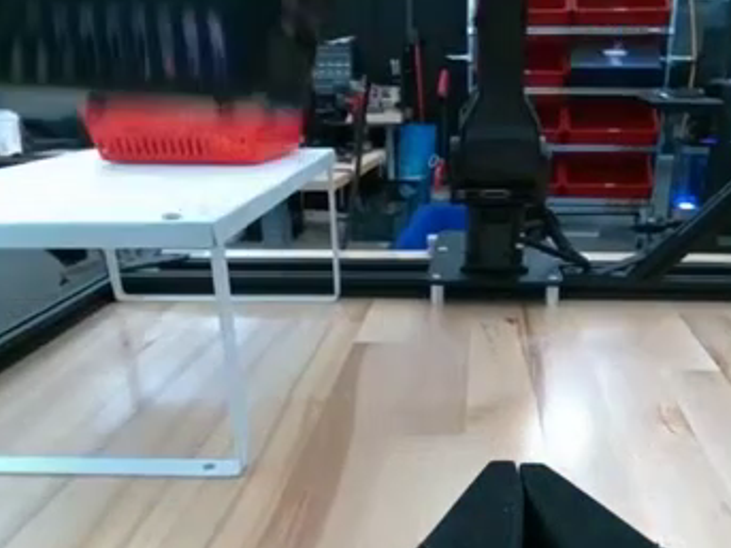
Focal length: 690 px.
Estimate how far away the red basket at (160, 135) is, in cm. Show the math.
Physical size ≈ 15.0 cm
Opposite edges: (90, 134), (299, 134)
Size in the image = 299 - 90 = 209 px
Distance from the camera = focal length × physical size / size in the image = 690 × 15.0 / 209 = 49.5 cm
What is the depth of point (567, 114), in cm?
346.8
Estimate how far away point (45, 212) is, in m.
0.34
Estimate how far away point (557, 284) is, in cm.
64.3
